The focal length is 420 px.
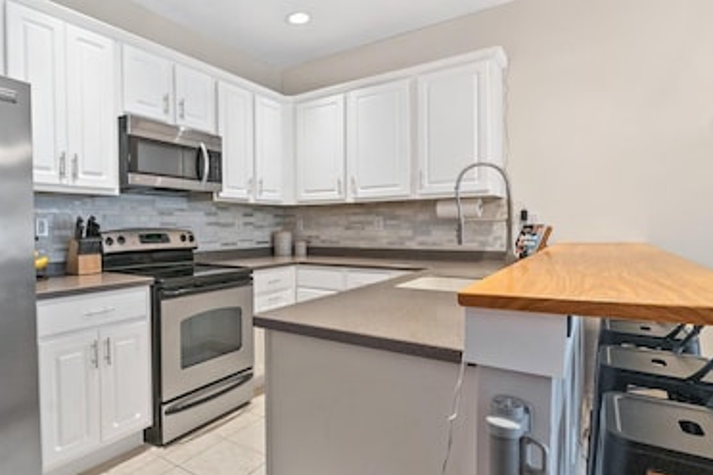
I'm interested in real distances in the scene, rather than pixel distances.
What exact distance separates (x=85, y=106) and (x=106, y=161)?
12.8 inches

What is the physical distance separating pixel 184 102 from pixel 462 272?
2.08 metres

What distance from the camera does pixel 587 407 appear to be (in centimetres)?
270

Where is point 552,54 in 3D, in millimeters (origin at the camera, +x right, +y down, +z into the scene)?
(1256, -1267, 3191)

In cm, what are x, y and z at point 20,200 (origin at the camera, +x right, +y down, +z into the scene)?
(-137, -15, 142)

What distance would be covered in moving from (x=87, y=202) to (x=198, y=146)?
2.72 ft

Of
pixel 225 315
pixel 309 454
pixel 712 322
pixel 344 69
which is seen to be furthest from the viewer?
pixel 344 69

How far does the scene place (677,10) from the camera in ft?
9.56

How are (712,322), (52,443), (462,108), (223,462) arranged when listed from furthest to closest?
1. (462,108)
2. (223,462)
3. (52,443)
4. (712,322)

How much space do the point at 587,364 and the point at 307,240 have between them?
2.36m

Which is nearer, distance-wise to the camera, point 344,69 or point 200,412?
point 200,412

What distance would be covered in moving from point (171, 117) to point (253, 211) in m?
1.41

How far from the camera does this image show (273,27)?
3.26 metres

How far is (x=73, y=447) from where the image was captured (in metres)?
1.72

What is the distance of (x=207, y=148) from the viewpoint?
2839 millimetres

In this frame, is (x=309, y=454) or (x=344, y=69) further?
(x=344, y=69)

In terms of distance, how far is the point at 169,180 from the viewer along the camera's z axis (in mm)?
2504

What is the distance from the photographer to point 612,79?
121 inches

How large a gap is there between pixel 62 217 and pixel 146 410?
4.08 ft

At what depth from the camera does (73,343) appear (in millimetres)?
1724

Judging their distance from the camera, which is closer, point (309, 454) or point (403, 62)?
point (309, 454)

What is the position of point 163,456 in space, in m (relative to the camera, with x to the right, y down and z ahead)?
(-1.04, 1.16, 2.07)

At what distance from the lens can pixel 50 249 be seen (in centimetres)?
213
